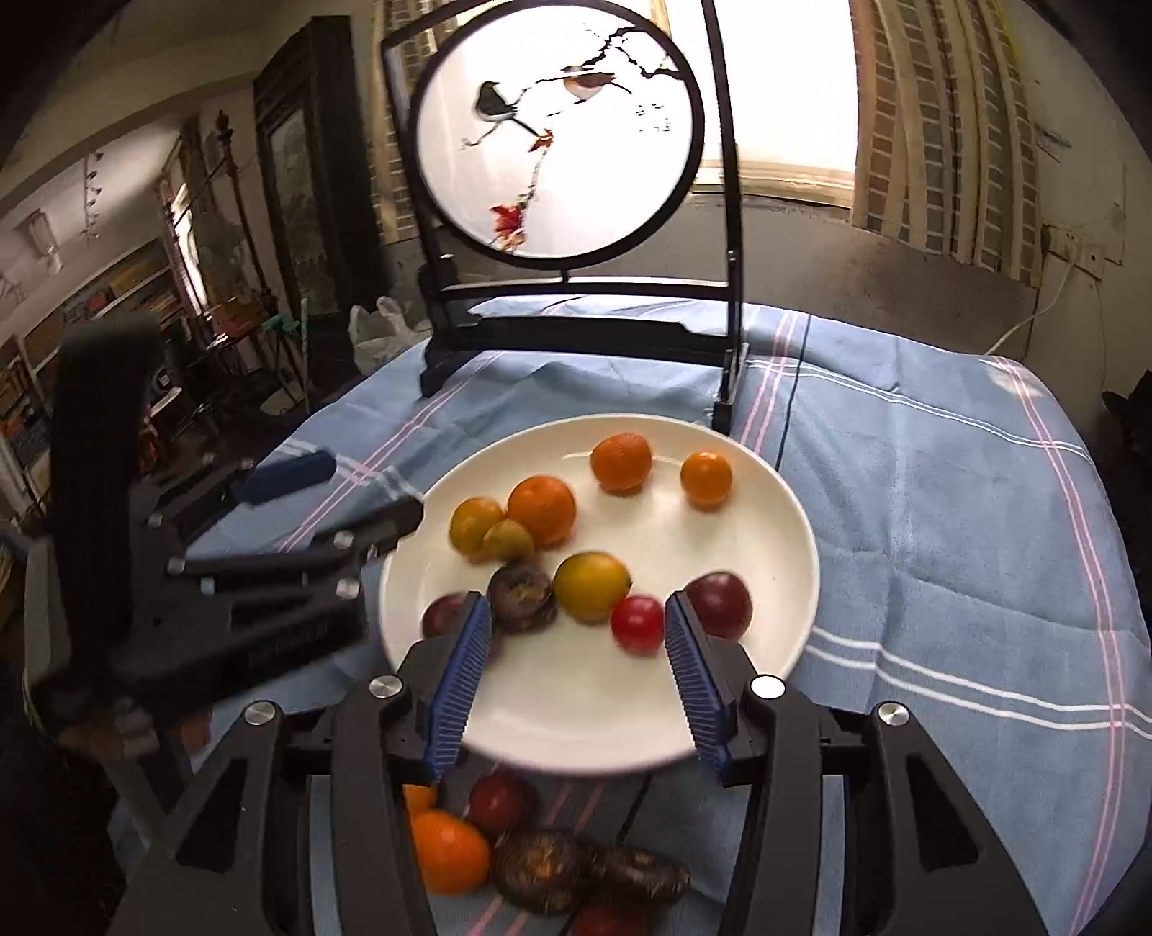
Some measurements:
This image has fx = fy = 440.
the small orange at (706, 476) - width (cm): 3
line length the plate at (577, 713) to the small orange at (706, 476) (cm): 16
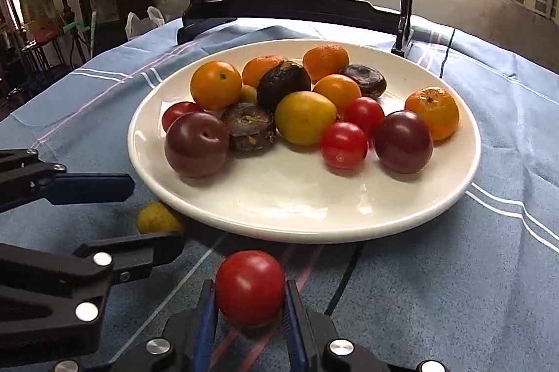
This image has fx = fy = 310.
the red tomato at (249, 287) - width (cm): 3
